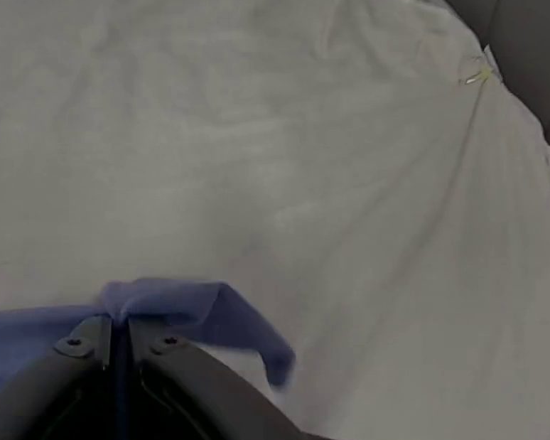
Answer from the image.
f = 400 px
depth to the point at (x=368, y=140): 37.8 cm.
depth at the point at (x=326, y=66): 43.8 cm.
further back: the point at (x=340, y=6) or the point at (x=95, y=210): The point at (x=340, y=6).
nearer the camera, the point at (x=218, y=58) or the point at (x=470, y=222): The point at (x=470, y=222).
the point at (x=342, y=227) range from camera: 32.2 cm.
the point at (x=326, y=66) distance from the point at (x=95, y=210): 29.6 cm.
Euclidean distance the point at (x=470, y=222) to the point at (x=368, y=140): 12.0 cm.
